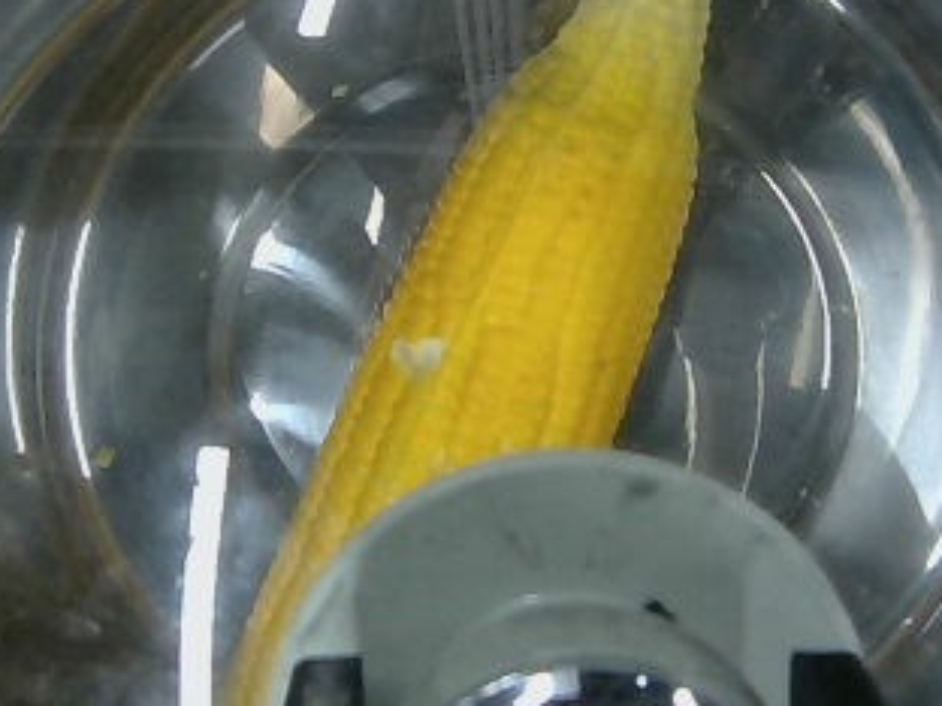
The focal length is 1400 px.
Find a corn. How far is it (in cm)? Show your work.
Position in the image: (508, 345)
Edges: (378, 324), (611, 437)
Size in the image = √((611 - 378)² + (437 - 324)²) = 259 px
Real size ≈ 4.6 cm
Depth = focal length × real size / size in the image = 1400 × 4.6 / 259 = 24.9 cm
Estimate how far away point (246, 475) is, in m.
0.287
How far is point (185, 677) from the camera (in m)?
0.259
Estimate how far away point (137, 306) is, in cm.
26.2
